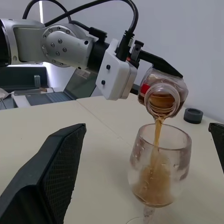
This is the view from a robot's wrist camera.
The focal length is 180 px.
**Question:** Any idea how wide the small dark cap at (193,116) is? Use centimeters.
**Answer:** 6.0 cm.

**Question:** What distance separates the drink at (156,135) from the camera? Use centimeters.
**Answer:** 24.4 cm.

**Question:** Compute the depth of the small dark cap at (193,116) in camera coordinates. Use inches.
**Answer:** 24.2 in.

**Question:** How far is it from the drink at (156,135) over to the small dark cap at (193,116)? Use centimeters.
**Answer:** 41.2 cm.

